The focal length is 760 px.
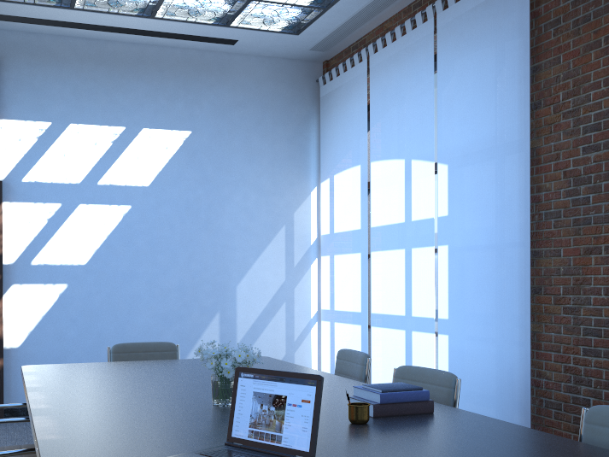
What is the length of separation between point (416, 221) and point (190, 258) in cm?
278

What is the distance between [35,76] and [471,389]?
540cm

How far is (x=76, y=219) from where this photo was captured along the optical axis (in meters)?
8.00

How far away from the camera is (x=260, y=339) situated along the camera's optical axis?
8.66 metres

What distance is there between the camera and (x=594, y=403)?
4.90 m

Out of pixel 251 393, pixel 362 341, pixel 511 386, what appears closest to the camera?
pixel 251 393

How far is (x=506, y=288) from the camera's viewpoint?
566 centimetres

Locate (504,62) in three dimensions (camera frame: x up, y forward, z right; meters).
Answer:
(1.22, 5.80, 1.48)

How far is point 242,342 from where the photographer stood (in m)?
8.58

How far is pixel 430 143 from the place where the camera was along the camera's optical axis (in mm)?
6723

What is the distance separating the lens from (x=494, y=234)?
19.1ft

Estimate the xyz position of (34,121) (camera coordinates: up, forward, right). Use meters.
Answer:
(1.11, 7.92, -2.82)

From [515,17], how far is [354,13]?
222 centimetres

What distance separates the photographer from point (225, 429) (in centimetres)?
287

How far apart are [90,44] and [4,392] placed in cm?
378

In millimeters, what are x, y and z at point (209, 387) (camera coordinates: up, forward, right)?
(-862, 4045, -515)

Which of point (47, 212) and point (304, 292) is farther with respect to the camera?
point (304, 292)

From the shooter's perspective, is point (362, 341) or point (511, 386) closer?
point (511, 386)

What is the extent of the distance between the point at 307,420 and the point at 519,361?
3558mm

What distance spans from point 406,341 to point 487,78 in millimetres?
2452

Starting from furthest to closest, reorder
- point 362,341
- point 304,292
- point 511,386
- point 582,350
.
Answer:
1. point 304,292
2. point 362,341
3. point 511,386
4. point 582,350

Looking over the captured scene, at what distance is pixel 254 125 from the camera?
882 centimetres

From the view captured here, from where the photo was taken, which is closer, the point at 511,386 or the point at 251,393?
the point at 251,393
